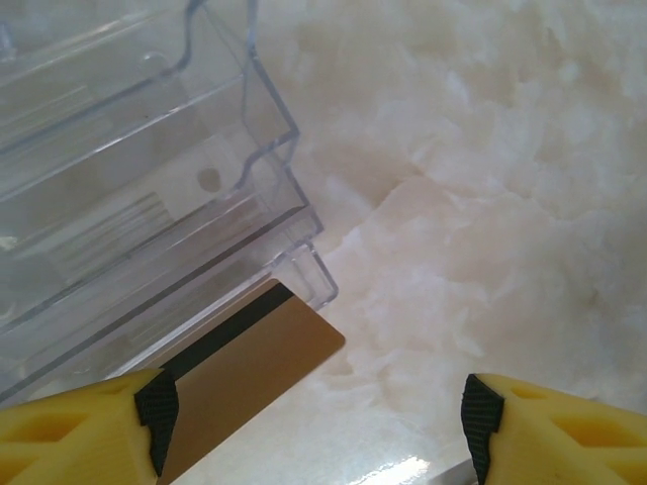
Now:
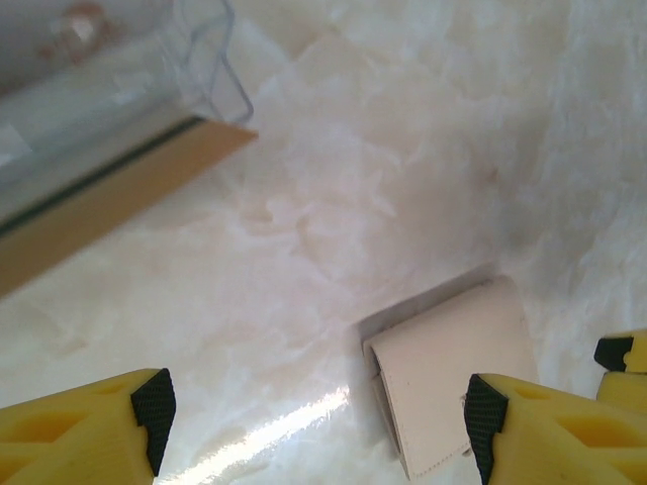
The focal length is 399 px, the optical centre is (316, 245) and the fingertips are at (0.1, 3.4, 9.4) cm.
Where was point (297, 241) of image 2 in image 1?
[378, 392]
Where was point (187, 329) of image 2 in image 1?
out of view
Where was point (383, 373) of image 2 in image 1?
out of view
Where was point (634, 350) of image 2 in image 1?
out of view
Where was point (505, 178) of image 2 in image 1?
[608, 300]
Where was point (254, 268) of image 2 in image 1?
[334, 423]
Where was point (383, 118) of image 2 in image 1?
[468, 253]
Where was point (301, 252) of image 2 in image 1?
[382, 402]
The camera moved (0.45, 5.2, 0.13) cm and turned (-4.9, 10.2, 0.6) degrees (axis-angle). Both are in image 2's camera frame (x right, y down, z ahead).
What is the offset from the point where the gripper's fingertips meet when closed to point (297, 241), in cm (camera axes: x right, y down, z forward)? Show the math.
In image 1: (378, 392)
Lens distortion: small
Corrected for the turn = (378, 392) rotated by (4.9, -10.2, -0.6) degrees = (307, 353)
Parallax in y = 353 - 241 = 112 px
Pixels from centre = 353 - 245 = 108 px
Depth = (focal length * move down - pixels from centre * move ahead) / parallax = (399 * 5.2 - 108 * 0.13) / 112 = (2074.8 - 14.04) / 112 = 2060.76 / 112 = 18.4 cm
Right of the camera = (x - centre x) * depth / focal length = (297 - 316) * 18.4 / 399 = -0.9 cm
Down from the camera = (y - centre y) * depth / focal length = (241 - 245) * 18.4 / 399 = -0.2 cm
From the fingertips = (right, down, depth) - fingertips = (-0.9, -0.2, 18.4) - (0.1, 3.4, 9.4) = (-1.0, -3.6, 9.0) cm
Between the fingers? no
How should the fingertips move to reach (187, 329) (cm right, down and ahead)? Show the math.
In image 1: out of view, so can't triangulate
Estimated depth: about 16.1 cm
Right of the camera = (x - centre x) * depth / focal length = (187 - 316) * 16.1 / 399 = -5.2 cm
Down from the camera = (y - centre y) * depth / focal length = (329 - 245) * 16.1 / 399 = 3.4 cm
From the fingertips = (right, down, depth) - fingertips = (-5.2, 3.4, 16.1) - (0.1, 3.4, 9.4) = (-5.3, 0.0, 6.7) cm
Between the fingers? no
